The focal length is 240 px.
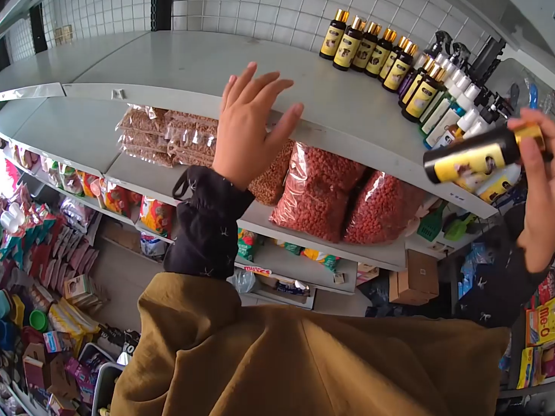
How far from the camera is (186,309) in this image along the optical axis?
252 millimetres

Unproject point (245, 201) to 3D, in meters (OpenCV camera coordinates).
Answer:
(-0.038, -0.008, 0.278)

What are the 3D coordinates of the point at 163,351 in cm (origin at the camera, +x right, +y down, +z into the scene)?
(-13.0, 15.7, 20.1)

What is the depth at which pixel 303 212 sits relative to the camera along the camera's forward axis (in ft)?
1.608

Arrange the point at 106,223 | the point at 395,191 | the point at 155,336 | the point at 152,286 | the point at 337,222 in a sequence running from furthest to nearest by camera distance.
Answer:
the point at 106,223 > the point at 337,222 > the point at 395,191 > the point at 152,286 > the point at 155,336

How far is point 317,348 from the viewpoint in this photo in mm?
223

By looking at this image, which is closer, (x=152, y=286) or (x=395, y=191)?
(x=152, y=286)

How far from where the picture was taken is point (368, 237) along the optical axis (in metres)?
0.515

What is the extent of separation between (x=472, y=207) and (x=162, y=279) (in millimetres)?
497

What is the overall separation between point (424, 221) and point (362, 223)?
0.554 meters

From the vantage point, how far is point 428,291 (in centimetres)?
110.0

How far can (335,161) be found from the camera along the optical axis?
449 mm

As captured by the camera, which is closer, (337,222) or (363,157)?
(363,157)

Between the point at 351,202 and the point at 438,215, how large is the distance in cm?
60.2

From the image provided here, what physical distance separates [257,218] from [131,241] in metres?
1.071

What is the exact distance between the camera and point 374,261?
1.901 feet

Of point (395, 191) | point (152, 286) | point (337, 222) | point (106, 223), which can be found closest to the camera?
point (152, 286)

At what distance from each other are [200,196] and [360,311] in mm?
1443

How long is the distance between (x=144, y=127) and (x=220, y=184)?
389mm

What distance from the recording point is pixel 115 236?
113.9 centimetres

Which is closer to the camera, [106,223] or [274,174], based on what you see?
[274,174]

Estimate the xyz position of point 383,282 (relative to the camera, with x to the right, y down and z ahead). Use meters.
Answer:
(0.644, 0.455, 1.279)

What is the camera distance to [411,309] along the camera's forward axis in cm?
114.6
